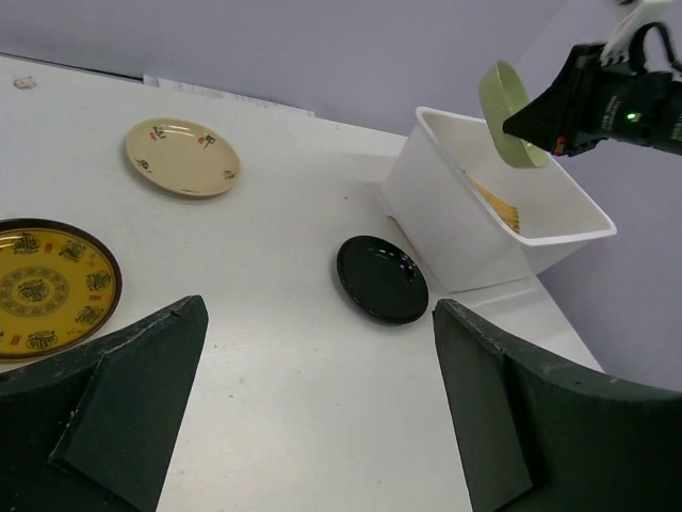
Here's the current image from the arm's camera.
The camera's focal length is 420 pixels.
Projected onto the approach axis, the distance from the fingertips to the yellow plate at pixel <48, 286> comes to 14 cm.
Seen from the wrist camera, the yellow plate is offset from the fingertips by 26 cm left.
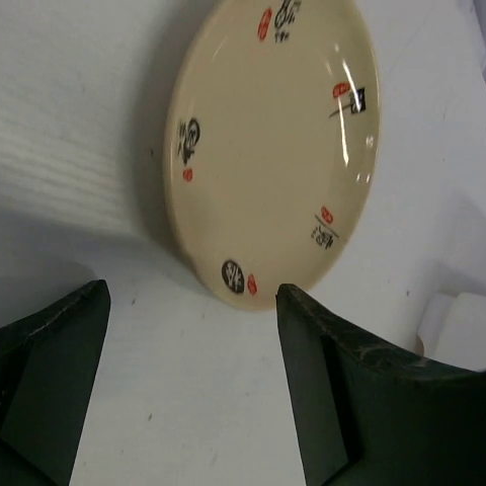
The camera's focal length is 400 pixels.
Projected onto the approach axis, the distance from the fingertips to the beige round plate at pixel <278, 142> comes to 8 cm.
Seen from the wrist camera, the beige round plate at pixel <278, 142> is offset from the fingertips by 4 cm right.
